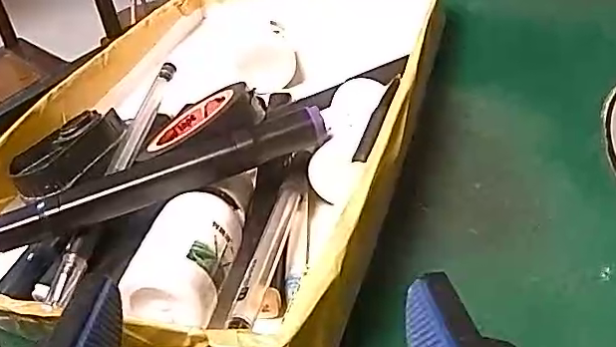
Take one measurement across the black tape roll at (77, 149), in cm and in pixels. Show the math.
Real size ~ 5.7 cm
Opposite edges: (19, 190), (121, 121)
Size in the image = sqrt((121 - 19)**2 + (190 - 121)**2) = 123 px
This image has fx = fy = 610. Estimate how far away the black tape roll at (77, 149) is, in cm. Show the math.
Distance from the camera = focal length * real size / size in the image = 610 * 5.7 / 123 = 28.3 cm
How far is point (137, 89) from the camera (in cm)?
37.5
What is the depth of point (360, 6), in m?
0.381
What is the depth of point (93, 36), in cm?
250.6
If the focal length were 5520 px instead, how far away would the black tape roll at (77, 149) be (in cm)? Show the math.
Distance from the camera = focal length * real size / size in the image = 5520 * 5.7 / 123 = 255.8 cm
